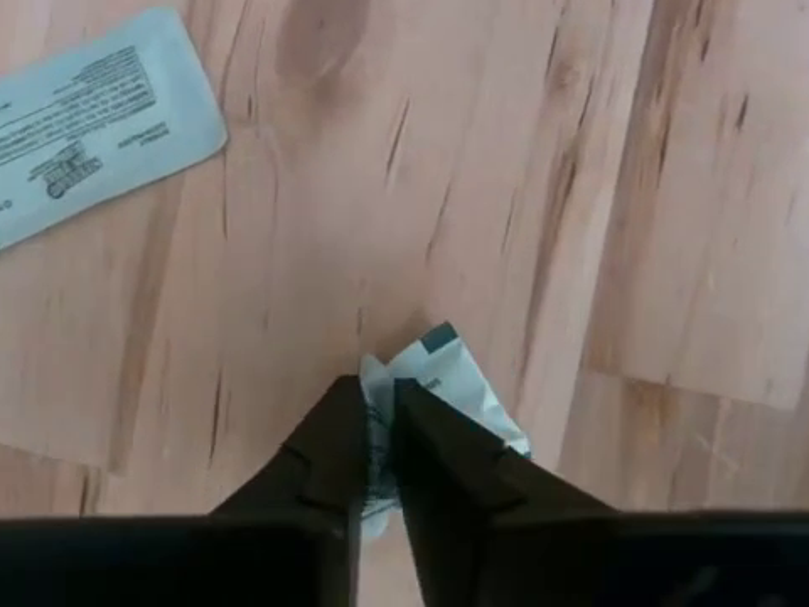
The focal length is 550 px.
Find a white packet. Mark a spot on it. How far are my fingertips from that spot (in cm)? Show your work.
Where the fingertips would meet: pixel (386, 397), depth ~ 10.9 cm
White packet: pixel (98, 120), depth ~ 11.1 cm
Forward = object depth - fingertip depth = 11.1 - 10.9 = 0.2 cm
Right of the fingertips ~ -5.9 cm
Down from the fingertips ~ -5.6 cm
Straight-line distance = sqrt(forward**2 + right**2 + down**2) = sqrt(0.2**2 + (-5.9)**2 + (-5.6)**2) = 8.1 cm
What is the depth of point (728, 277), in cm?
10.5
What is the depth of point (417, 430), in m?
0.082
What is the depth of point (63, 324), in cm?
11.1
